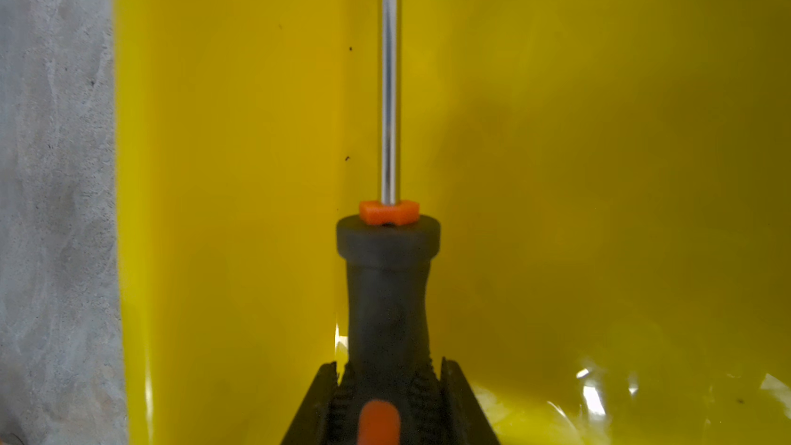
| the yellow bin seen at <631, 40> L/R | right |
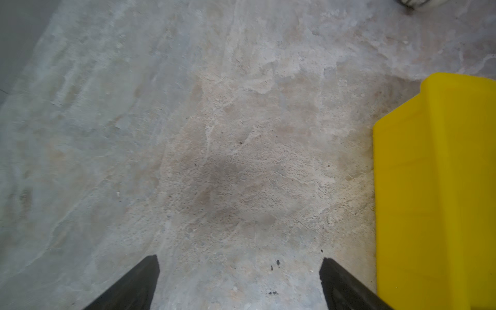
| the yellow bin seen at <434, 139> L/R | right |
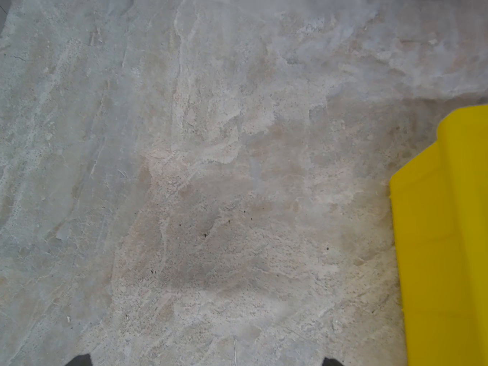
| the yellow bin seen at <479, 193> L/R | right |
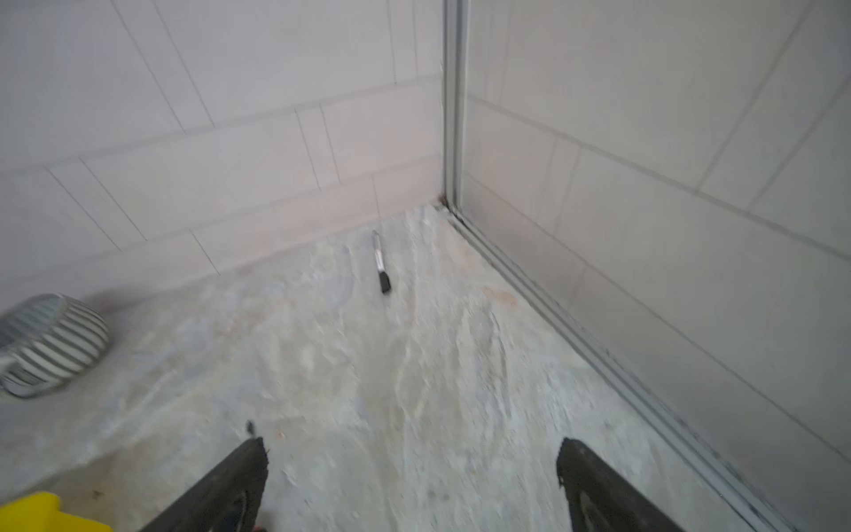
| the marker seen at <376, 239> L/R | left |
